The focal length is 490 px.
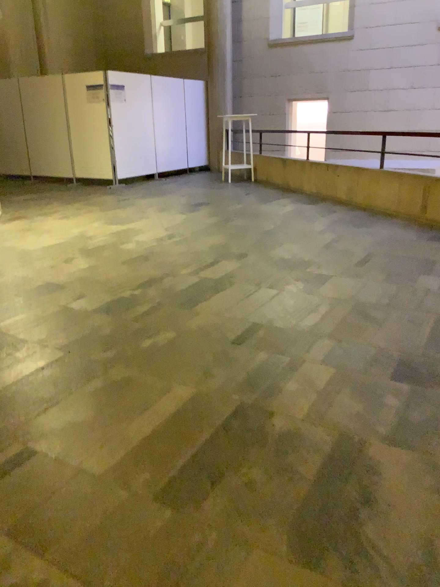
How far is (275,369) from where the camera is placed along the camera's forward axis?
2209 millimetres

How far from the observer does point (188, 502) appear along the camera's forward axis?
4.72 ft

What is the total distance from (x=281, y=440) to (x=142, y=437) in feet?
1.64

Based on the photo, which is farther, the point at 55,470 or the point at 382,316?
the point at 382,316

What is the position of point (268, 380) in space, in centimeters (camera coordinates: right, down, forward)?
(21, 41, 211)

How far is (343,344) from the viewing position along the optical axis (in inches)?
95.9

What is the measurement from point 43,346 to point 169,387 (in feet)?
2.58

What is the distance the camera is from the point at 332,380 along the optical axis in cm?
210

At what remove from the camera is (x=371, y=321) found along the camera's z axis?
2699 millimetres

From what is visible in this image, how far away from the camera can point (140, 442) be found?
5.64 ft

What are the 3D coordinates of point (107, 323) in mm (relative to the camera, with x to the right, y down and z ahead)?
(-621, 202, 2713)

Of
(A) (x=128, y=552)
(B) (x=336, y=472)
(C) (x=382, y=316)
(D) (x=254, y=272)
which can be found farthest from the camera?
(D) (x=254, y=272)

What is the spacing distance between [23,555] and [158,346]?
1.25m

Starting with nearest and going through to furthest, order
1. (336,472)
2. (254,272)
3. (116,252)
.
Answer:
(336,472) → (254,272) → (116,252)

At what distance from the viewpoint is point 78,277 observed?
3496 millimetres

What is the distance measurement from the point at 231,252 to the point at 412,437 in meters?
2.61

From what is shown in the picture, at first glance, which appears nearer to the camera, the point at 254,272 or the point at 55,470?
the point at 55,470

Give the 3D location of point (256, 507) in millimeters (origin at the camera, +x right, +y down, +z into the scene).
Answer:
(110, 642, 1422)

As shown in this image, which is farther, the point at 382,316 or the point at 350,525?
the point at 382,316

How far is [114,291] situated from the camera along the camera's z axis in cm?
321

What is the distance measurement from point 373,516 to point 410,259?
2854 millimetres

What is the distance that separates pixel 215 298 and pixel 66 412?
1.37 metres

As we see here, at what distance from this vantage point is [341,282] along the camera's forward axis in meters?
3.35
